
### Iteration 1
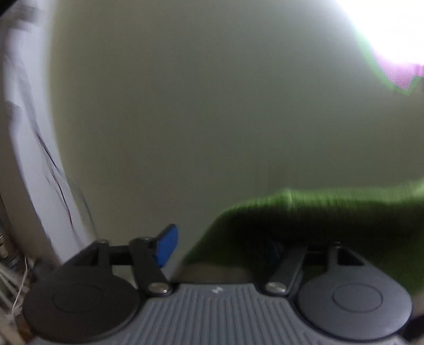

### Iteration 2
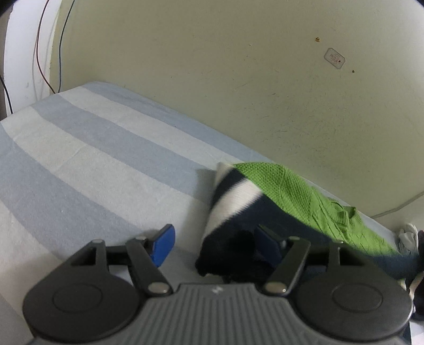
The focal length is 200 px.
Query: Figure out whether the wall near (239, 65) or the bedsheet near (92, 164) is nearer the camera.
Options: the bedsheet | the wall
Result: the bedsheet
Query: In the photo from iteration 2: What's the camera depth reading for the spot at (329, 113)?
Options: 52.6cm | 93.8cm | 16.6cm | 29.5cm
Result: 29.5cm
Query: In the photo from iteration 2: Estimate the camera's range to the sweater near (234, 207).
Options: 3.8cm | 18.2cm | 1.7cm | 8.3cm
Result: 18.2cm
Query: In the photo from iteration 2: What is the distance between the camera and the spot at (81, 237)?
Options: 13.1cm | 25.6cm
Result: 13.1cm
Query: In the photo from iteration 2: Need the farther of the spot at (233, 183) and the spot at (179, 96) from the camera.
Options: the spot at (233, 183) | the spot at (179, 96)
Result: the spot at (179, 96)
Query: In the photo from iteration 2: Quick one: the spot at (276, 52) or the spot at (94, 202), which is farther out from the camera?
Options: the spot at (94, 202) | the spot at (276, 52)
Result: the spot at (276, 52)
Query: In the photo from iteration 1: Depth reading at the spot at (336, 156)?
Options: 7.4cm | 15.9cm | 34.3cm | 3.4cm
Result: 34.3cm
